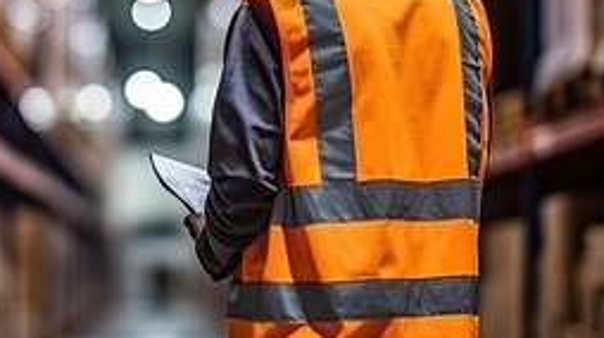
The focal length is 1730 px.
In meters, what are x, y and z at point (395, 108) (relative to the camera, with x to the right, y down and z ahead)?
(0.16, -0.10, 2.90)

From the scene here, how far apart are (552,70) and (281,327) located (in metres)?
4.82

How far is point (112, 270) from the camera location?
125 ft

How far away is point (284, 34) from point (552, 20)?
4.91m

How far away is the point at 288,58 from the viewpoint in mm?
2854

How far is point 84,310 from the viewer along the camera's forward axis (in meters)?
25.3

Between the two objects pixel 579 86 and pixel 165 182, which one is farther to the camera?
pixel 579 86

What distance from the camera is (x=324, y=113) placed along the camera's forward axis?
9.41 ft

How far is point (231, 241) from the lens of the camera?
2893mm

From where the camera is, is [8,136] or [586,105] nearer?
[586,105]

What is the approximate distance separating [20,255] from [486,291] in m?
6.71

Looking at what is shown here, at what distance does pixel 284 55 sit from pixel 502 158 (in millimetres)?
5927

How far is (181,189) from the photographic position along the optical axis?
10.1 feet

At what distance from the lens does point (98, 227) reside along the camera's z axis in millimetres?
31193

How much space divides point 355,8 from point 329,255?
1.36ft

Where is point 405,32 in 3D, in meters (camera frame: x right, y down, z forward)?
(0.17, -0.23, 2.94)

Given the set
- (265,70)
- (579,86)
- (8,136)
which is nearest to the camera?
(265,70)

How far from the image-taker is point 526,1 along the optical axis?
7.96 metres

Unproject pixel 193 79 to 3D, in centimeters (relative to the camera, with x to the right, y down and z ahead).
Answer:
(-257, -211, 4105)

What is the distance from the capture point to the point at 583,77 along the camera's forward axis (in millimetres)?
7056

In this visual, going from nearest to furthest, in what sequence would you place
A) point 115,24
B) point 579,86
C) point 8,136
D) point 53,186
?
point 579,86
point 8,136
point 53,186
point 115,24

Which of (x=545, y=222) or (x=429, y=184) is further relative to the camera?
(x=545, y=222)

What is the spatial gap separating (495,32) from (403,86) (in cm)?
780
